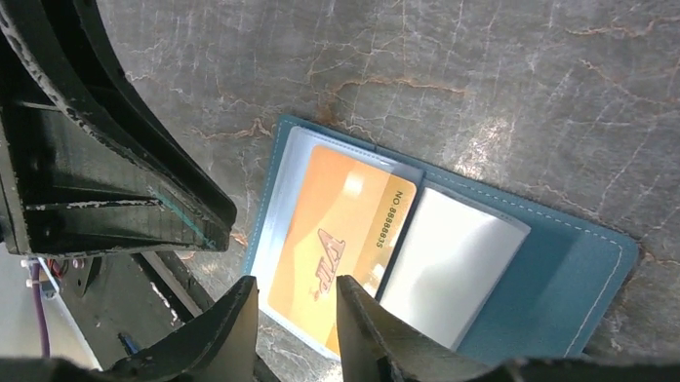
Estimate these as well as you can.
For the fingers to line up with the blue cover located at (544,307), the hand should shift 8.9 cm right.
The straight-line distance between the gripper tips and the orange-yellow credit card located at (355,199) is 5.2 cm.
